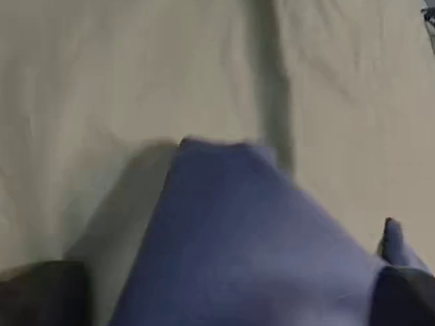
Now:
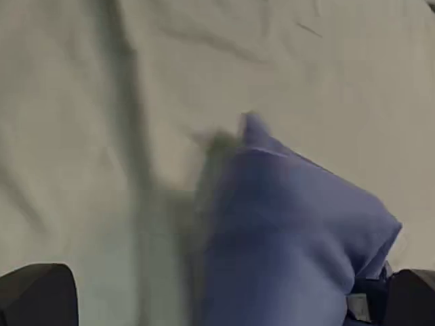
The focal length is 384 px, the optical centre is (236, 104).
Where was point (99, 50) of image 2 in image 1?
[250, 61]
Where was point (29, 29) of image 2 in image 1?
[186, 10]
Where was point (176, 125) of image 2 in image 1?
[305, 169]
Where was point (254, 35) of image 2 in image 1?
[350, 74]
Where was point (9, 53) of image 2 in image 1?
[164, 39]
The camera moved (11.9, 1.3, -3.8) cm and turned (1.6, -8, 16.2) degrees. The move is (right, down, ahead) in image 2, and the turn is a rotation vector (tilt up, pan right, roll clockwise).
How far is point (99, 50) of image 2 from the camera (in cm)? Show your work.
In image 1: (250, 61)
Lens distortion: too large to triangulate
Estimated depth ≈ 23.9 cm
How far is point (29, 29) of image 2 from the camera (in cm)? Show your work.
In image 1: (186, 10)
Lens distortion: too large to triangulate
Estimated depth ≈ 21.3 cm
